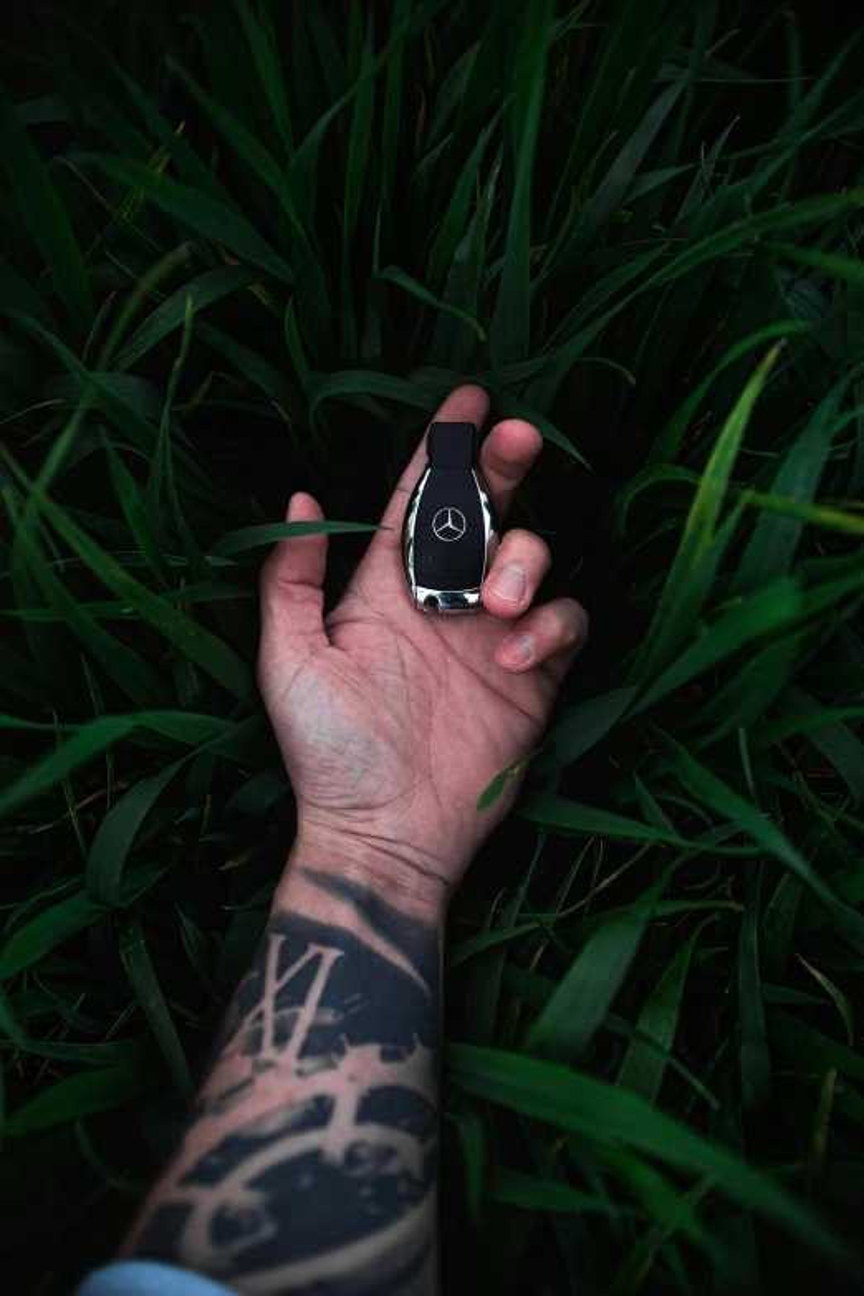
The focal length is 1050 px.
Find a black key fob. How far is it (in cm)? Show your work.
Pixel: (449, 525)
Endpoints: (444, 611), (454, 424)
Span in pixels = sqrt((454 - 444)^2 + (611 - 424)^2) = 187 px
Actual span: about 7.4 cm
Depth = focal length * actual span / span in pixels = 1050 * 7.4 / 187 = 41.6 cm
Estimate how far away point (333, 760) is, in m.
0.41
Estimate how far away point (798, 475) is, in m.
0.36
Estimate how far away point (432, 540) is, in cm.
41.3
